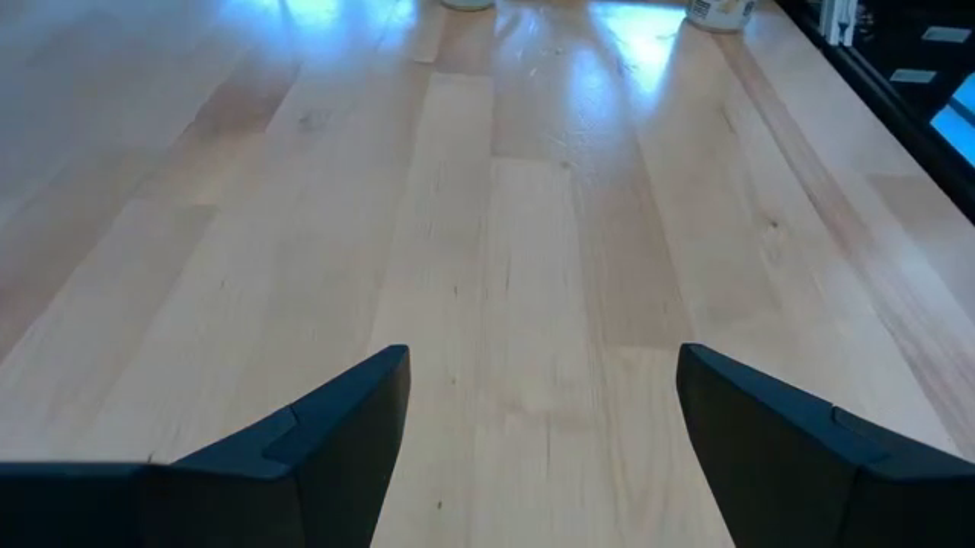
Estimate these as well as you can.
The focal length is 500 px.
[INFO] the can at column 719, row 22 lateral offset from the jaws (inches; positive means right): 7.5
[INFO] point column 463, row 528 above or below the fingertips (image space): below
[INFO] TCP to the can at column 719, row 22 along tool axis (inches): 15.3
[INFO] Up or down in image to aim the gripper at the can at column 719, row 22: up
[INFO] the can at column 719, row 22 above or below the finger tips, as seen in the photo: above
